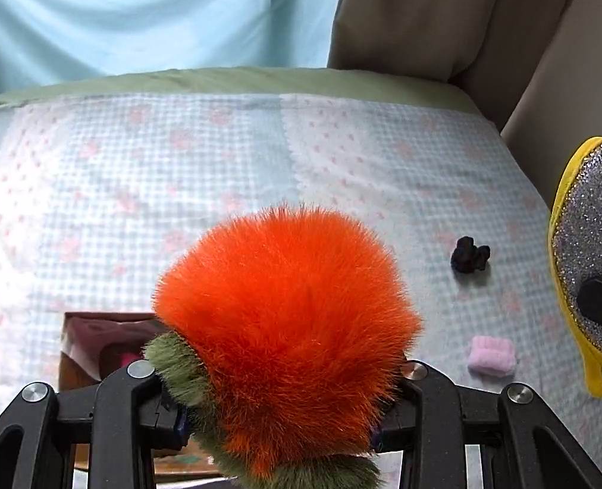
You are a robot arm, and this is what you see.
(1) Need to know if the spot at pixel (14,62) is further from the camera than the spot at pixel (294,203).
Solution: Yes
(2) From the camera, how far is the spot at pixel (166,183) (inches)? Just the number.
Solution: 21.9
(3) What's the z-distance of the spot at pixel (175,118) from the camera (inches)? Just the number.
Solution: 24.6
(4) Is the camera more than 6 inches away from the spot at pixel (504,407)?
Solution: No
(5) Is the spot at pixel (480,91) less than 14 inches away from where the picture was taken?
Solution: No
(6) Using depth, how far is the spot at pixel (294,203) from the spot at pixel (504,407) (inches)? Just the number.
Solution: 20.6
(7) What is the depth value of the spot at pixel (278,49) (inches)? Just the number.
Solution: 37.2
